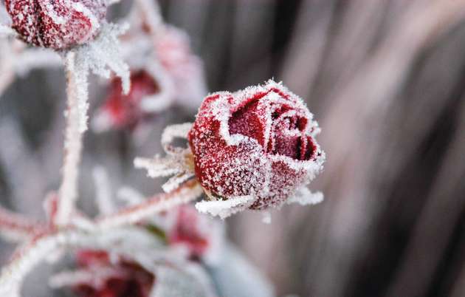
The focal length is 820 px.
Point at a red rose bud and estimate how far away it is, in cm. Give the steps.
Pixel: (255, 145)
Opposite edges: (190, 141), (319, 148)
Apparent size = √((319 − 190)² + (148 − 141)²) = 129 px
True size ≈ 2.3 cm
Distance = focal length × true size / apparent size = 820 × 2.3 / 129 = 14.6 cm
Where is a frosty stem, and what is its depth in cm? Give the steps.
Pixel: (71, 142)
Opposite edges: (66, 223), (74, 53)
Apparent size = √((74 − 66)² + (223 − 53)²) = 170 px
True size ≈ 3.5 cm
Distance = focal length × true size / apparent size = 820 × 3.5 / 170 = 16.9 cm
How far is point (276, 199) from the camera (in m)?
0.15
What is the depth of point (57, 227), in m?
0.19
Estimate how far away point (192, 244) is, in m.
0.23
